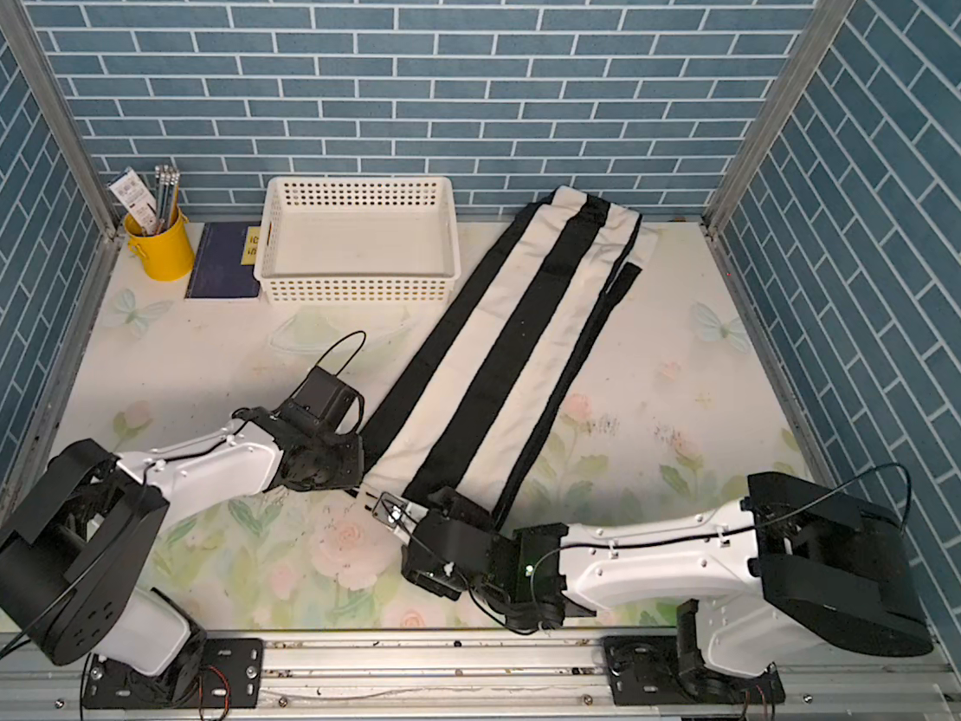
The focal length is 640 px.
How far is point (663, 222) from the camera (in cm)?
125.1
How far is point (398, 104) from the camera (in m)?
1.07
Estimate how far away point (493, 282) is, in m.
1.12
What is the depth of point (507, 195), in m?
1.23
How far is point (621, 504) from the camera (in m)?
0.88
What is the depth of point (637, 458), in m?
0.93
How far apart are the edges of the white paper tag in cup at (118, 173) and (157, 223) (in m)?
0.10
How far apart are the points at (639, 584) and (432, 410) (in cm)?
46.6
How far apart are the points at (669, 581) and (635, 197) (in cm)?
87.3
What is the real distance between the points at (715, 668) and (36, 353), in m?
1.01
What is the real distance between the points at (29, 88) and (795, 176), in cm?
124.0
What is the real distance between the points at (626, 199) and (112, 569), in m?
1.09
